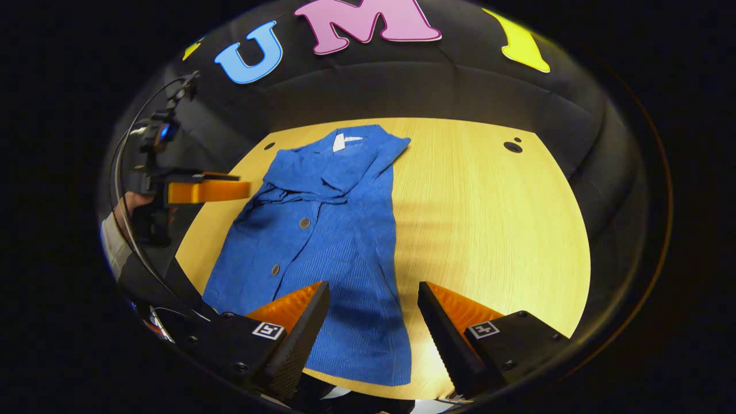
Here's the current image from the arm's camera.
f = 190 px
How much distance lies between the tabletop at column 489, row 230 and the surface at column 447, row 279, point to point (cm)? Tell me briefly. I'd say 11.2 cm.
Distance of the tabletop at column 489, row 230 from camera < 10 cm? no
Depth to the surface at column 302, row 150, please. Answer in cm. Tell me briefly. Close to 53.2 cm.
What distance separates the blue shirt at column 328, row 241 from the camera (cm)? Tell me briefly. Close to 28.5 cm.
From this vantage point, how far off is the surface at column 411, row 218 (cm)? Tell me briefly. Somewhere near 29.4 cm.
